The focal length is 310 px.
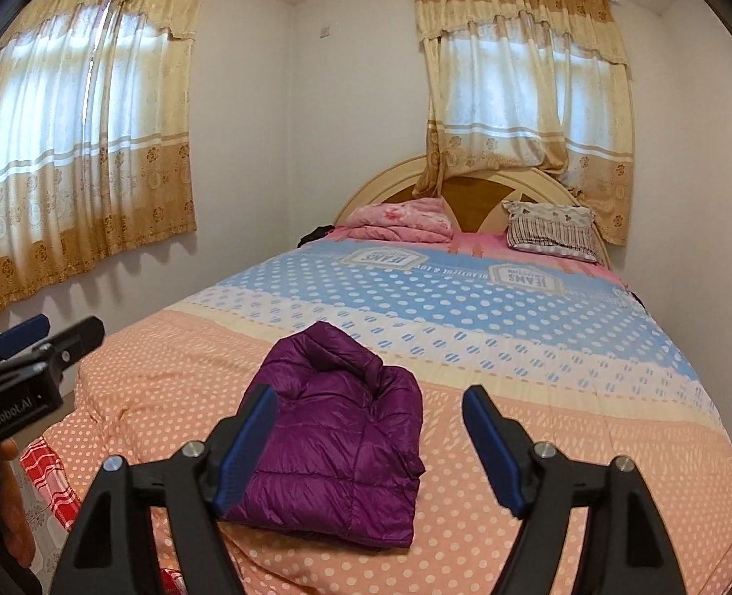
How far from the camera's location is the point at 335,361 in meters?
0.398

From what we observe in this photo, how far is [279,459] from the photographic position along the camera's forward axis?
272 millimetres

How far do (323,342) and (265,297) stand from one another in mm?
522

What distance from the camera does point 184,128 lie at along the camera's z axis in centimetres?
132.0

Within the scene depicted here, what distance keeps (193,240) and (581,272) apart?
2.163m

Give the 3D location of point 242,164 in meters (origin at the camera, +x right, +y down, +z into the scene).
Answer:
(-0.871, -0.947, 1.881)

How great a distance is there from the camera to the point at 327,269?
3.733ft

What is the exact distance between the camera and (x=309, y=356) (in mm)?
413

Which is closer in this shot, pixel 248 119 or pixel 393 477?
pixel 393 477

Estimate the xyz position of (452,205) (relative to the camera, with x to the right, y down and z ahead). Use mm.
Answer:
(560, -599, 1862)

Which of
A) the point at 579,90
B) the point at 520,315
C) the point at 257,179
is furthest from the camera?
the point at 257,179

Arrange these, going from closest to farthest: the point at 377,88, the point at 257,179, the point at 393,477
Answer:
the point at 393,477 < the point at 377,88 < the point at 257,179

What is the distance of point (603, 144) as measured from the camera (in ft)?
4.249

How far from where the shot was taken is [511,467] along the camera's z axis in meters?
0.070

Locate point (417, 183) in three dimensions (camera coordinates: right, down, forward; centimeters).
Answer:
(33.9, -76.1, 190.7)

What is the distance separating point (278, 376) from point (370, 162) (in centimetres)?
197.3

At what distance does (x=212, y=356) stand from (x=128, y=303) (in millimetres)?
1241

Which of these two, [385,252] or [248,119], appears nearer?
[385,252]

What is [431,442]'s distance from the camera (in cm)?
38.5

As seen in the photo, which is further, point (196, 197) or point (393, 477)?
point (196, 197)

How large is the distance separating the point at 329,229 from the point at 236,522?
209.9cm

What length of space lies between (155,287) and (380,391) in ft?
5.414

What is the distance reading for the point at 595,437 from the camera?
1.136ft
